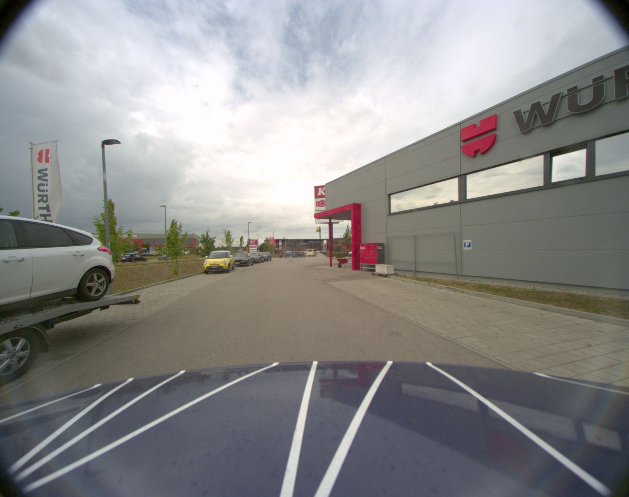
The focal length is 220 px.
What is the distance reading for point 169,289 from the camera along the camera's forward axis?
10448mm

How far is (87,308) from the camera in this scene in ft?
13.2

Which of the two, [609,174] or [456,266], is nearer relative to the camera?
[609,174]

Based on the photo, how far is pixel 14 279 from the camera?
2916 mm

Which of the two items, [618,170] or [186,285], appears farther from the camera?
[186,285]

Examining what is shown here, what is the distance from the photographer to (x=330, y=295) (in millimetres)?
7742

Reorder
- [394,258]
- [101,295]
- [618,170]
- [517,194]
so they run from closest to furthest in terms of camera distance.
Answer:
[101,295] < [618,170] < [517,194] < [394,258]

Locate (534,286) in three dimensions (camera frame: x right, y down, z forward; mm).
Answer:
(7360, 1201, 7442)

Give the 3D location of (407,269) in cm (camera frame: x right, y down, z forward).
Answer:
(479, 95, 1152)

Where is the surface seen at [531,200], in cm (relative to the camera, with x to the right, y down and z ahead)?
(721, -167, 738)

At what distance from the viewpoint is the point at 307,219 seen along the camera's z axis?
59.8 feet

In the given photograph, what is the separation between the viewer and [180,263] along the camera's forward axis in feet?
95.6

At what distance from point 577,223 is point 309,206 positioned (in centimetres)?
5787

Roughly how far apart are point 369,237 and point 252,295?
828cm

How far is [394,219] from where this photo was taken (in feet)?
39.8

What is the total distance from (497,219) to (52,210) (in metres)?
18.7

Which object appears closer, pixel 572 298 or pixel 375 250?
pixel 572 298

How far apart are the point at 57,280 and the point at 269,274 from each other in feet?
37.7

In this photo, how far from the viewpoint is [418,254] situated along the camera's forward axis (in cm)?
1099

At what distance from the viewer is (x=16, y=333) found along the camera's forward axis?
2.89m

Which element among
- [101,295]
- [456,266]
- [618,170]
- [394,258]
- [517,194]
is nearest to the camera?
[101,295]

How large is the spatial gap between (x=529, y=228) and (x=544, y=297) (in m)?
2.47

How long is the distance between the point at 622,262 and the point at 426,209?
6.02 m
